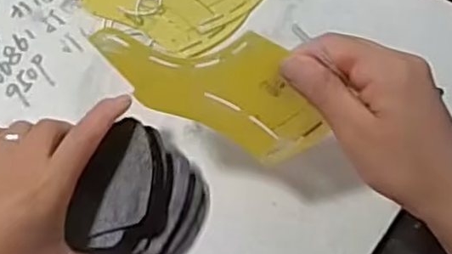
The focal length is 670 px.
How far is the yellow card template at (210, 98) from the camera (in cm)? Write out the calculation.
Opposite edges: (101, 29), (326, 133)
True span ~ 14.7 cm
Span in the image = sqrt((326 - 101)**2 + (133 - 29)**2) = 248 px
Depth = focal length * true span / span in the image = 670 * 14.7 / 248 = 39.7 cm
